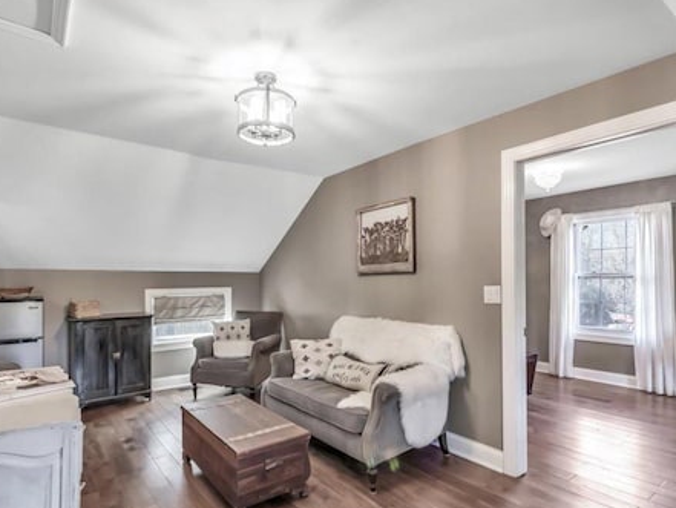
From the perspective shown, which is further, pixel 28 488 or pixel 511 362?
pixel 511 362

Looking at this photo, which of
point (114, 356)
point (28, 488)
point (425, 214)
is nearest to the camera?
point (28, 488)

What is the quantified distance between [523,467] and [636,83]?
2373 mm

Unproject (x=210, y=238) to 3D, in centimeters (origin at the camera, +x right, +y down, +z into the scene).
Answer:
(-151, -17, 469)

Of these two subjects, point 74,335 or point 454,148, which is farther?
point 74,335

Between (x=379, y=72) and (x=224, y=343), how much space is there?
128 inches

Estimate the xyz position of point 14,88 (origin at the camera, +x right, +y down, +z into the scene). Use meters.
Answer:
(-1.90, -0.96, 2.34)

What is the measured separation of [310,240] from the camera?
15.3 ft

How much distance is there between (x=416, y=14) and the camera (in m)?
1.78

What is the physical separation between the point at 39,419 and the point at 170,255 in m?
3.60

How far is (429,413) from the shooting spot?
2.67m

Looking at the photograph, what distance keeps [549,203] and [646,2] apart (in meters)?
4.32

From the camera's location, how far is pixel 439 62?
7.14 ft

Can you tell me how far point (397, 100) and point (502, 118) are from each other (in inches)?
30.5

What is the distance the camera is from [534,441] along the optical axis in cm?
321

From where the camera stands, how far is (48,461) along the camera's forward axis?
3.96ft

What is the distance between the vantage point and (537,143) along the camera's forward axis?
8.72 feet

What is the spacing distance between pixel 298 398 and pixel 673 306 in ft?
14.2

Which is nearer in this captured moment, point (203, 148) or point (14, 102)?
point (14, 102)

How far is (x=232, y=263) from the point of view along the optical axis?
206 inches

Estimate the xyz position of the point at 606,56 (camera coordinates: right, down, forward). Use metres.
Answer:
(1.34, -0.98, 2.16)

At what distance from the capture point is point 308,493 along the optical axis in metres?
2.33

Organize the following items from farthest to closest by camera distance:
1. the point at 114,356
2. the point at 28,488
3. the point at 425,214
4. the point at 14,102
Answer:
the point at 114,356
the point at 425,214
the point at 14,102
the point at 28,488
